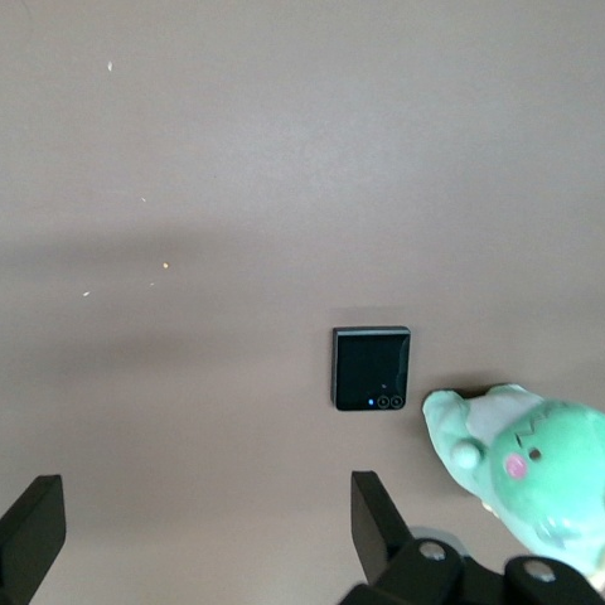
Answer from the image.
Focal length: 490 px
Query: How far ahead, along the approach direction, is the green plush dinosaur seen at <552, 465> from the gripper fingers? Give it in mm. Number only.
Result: 160
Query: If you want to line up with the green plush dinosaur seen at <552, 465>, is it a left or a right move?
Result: right
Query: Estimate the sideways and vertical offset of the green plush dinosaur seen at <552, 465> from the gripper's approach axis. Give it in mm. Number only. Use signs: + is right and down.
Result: (228, 71)
